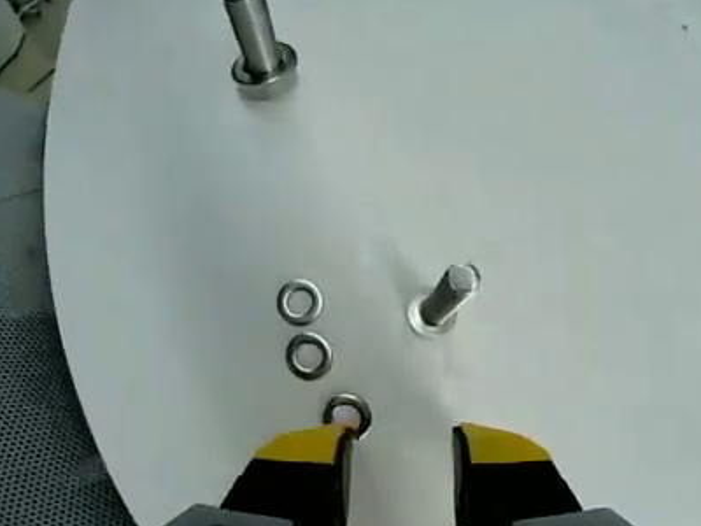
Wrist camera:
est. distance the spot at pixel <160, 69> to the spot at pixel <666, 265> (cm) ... 34.6
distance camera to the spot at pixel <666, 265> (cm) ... 14.7
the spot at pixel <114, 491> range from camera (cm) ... 13.9
